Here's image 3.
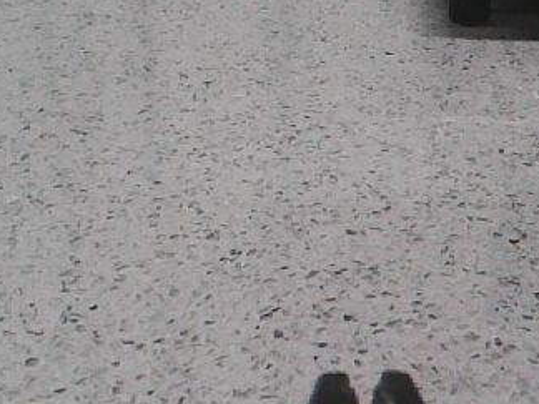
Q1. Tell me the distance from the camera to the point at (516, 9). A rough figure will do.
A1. 35 centimetres

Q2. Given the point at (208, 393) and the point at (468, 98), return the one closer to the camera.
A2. The point at (208, 393)

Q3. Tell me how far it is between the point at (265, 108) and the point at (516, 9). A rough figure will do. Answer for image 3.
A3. 13 centimetres

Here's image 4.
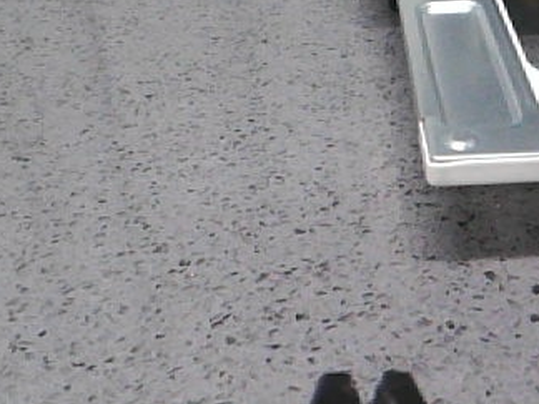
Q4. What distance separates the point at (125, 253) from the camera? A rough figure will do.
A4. 23 centimetres

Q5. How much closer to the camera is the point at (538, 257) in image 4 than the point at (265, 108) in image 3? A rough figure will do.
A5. 8 centimetres

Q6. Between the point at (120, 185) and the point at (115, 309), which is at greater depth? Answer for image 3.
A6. The point at (120, 185)

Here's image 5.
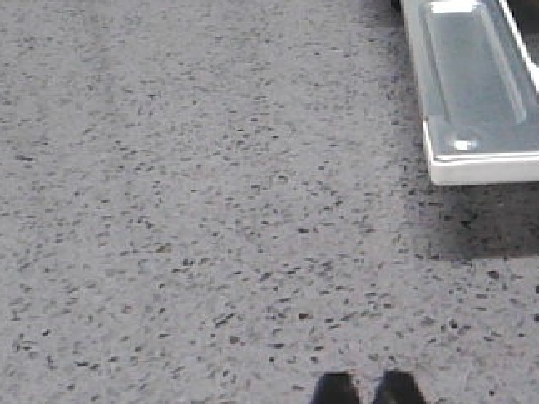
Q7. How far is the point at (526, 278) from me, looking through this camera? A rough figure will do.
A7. 20 centimetres

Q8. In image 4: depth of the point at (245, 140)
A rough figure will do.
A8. 28 centimetres

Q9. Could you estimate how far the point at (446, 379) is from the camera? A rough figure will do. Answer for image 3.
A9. 18 centimetres

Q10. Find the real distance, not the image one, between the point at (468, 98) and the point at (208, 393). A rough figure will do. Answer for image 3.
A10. 15 centimetres

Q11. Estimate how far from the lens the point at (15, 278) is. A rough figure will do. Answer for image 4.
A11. 23 centimetres

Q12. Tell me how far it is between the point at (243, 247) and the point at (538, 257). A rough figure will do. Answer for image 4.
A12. 8 centimetres

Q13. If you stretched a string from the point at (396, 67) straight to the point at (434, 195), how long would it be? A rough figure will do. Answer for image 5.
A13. 8 centimetres

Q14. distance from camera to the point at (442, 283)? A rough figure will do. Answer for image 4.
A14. 20 centimetres

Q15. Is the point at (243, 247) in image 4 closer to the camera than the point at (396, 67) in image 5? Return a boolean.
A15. True

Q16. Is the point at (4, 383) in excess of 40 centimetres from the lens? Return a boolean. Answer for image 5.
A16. False

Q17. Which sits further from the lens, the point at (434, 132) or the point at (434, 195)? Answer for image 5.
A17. The point at (434, 195)

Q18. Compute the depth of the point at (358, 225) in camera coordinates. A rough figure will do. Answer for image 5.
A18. 23 centimetres

